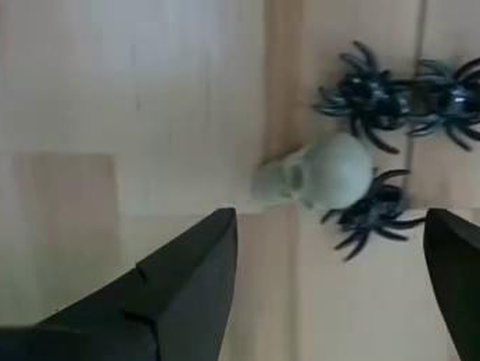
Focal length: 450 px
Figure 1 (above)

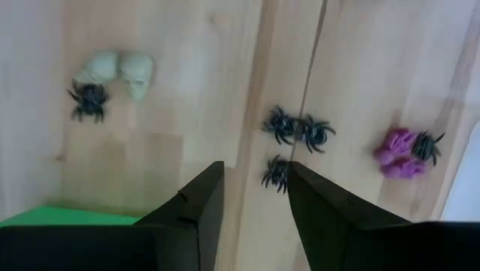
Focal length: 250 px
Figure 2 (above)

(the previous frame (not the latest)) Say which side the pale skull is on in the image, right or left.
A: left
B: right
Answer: B
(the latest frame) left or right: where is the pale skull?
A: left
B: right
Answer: A
